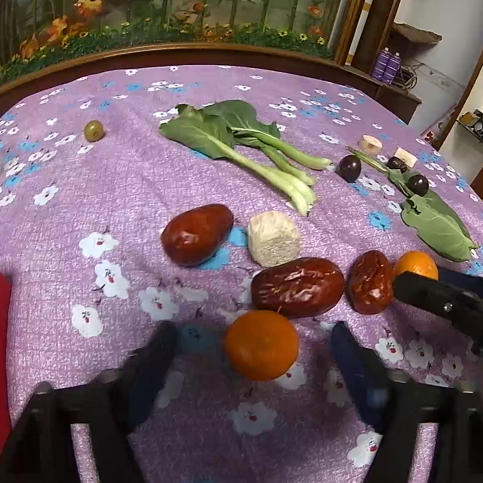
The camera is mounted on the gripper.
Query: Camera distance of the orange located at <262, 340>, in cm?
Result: roughly 10.3 centimeters
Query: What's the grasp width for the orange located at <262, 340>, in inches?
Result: roughly 1.3 inches
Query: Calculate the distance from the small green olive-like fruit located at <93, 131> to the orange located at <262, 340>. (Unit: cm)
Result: roughly 25.9 centimeters
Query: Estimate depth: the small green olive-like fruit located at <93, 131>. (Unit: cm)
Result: roughly 20.3 centimeters
